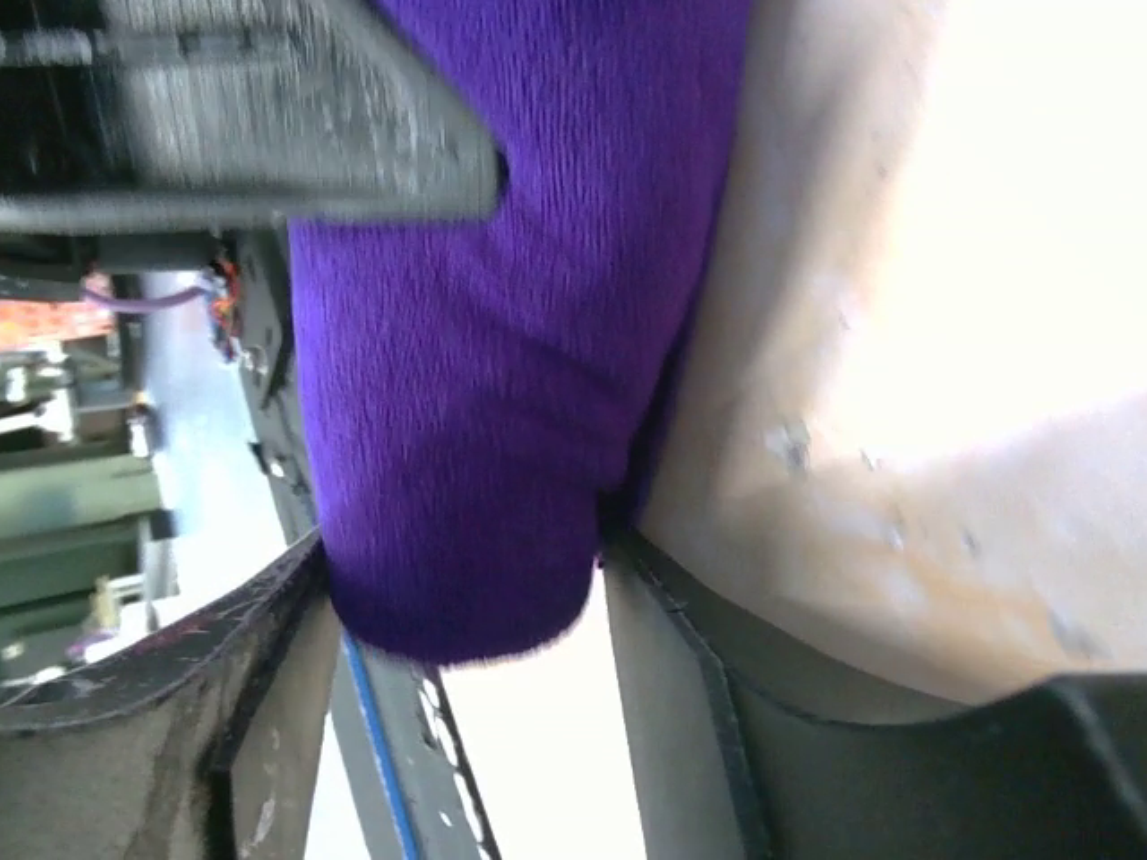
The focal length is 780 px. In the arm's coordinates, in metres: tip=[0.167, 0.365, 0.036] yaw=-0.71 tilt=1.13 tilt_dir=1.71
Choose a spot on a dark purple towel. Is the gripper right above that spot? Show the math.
Dark purple towel: at (488, 330)
Where the gripper would land: (587, 518)
Offset right in the image ≈ 0.027 m (as if seen from straight overhead; perspective puts the point's pixel left of the landing spot)
Offset up in the image ≈ 0.043 m
Image right, in the arm's axes = (cos(yaw), sin(yaw)) = (cos(-0.71), sin(-0.71)) = (0.758, -0.652)
Image up, in the arm's axes = (-sin(yaw), cos(yaw)) = (0.652, 0.758)
Move = offset right × image right + offset up × image up = 0.027 × (0.758, -0.652) + 0.043 × (0.652, 0.758) = (0.049, 0.015) m
Target = tip + move = (0.167, 0.365) + (0.049, 0.015) = (0.216, 0.380) m
Distance to move = √(0.049² + 0.015²) = 0.051 m
Lined up (within 0.02 m)? 0.051 ≥ 0.02, so no
